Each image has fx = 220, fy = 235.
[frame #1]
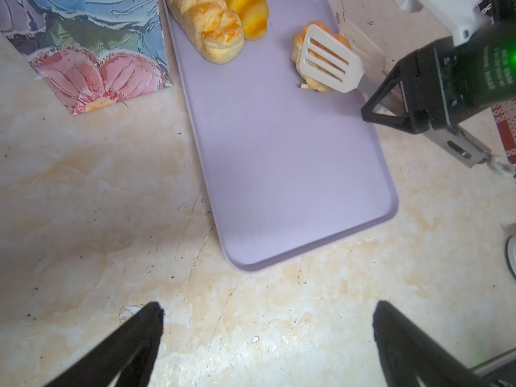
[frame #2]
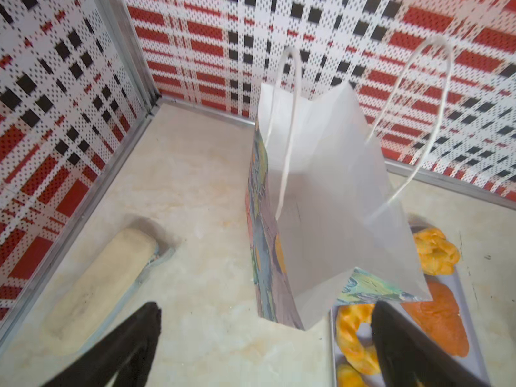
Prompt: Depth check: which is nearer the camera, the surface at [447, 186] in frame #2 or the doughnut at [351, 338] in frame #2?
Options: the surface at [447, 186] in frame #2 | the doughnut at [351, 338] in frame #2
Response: the doughnut at [351, 338] in frame #2

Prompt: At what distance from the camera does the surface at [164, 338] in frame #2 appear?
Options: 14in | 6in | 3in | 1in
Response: 14in

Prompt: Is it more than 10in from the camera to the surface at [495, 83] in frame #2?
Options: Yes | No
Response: Yes

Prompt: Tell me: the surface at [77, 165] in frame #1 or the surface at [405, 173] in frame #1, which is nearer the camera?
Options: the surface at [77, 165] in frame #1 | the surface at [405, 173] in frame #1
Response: the surface at [77, 165] in frame #1

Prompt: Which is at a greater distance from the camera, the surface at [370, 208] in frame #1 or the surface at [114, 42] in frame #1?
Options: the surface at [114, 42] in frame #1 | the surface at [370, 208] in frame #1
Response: the surface at [370, 208] in frame #1

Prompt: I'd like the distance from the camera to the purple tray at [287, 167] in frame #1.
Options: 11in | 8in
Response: 11in

